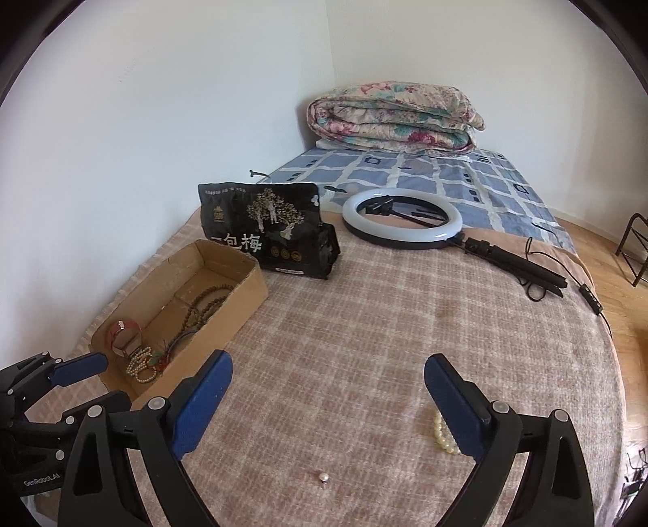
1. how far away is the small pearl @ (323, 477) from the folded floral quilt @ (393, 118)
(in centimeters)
Straight line: 111.3 cm.
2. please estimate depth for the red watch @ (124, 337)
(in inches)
Approximately 10.7 in.
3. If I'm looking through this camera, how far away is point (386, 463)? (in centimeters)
About 18.4 cm.
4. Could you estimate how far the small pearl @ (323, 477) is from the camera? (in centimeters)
17.8 cm or so.
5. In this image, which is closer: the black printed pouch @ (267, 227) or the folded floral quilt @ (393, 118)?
The black printed pouch, by the look of it.
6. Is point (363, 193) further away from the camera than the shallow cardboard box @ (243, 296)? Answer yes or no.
yes
